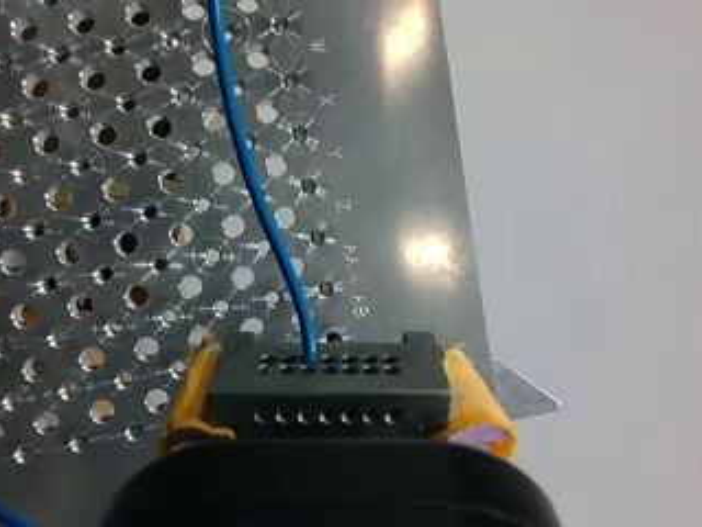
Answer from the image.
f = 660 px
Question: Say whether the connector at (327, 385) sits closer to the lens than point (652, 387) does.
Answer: yep

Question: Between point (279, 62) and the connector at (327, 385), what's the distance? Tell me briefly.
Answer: Roughly 0.171 metres.

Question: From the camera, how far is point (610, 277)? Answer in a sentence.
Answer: Point (610, 277) sits about 0.293 metres away.

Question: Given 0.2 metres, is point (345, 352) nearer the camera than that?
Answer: yep

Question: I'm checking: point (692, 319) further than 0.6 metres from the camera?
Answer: nope

